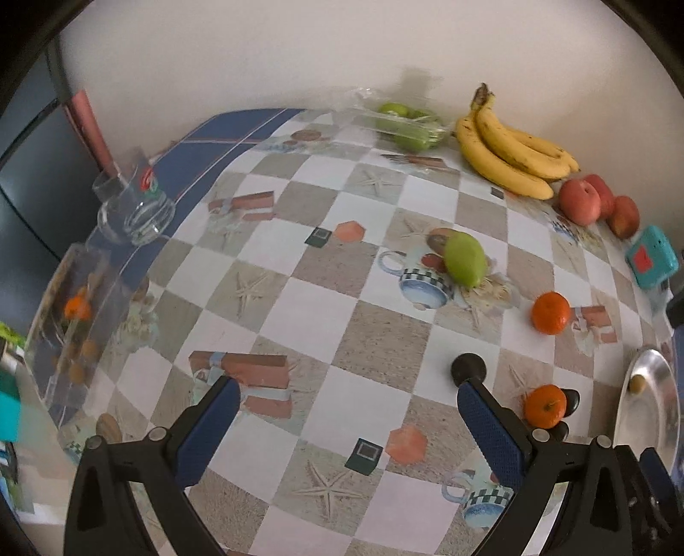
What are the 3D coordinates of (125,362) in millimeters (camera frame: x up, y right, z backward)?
(-65, -232, -197)

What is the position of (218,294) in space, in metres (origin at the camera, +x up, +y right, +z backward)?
(0.007, -0.123, -0.231)

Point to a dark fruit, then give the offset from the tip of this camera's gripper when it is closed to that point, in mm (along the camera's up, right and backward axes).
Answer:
(468, 368), offset (-14, 89, -42)

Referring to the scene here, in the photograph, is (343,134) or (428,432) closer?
(428,432)

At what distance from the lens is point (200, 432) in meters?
0.07

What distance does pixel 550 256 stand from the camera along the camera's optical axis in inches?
9.45

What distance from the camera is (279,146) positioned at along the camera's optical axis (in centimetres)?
34.5

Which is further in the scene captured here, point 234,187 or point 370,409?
point 234,187

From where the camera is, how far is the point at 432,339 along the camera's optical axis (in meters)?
0.21

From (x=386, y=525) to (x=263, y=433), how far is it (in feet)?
0.38

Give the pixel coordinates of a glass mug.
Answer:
[132,205]

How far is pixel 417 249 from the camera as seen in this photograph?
248 millimetres

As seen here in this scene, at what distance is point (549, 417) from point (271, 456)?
0.21m

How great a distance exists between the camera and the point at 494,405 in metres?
0.08

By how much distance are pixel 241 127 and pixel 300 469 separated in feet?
1.82

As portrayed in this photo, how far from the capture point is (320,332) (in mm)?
212

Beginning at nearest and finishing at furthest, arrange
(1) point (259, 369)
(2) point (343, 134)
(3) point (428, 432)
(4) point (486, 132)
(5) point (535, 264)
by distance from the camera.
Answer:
(3) point (428, 432), (1) point (259, 369), (5) point (535, 264), (4) point (486, 132), (2) point (343, 134)

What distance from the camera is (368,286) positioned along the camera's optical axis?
231 mm

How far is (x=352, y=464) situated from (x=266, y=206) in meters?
0.27
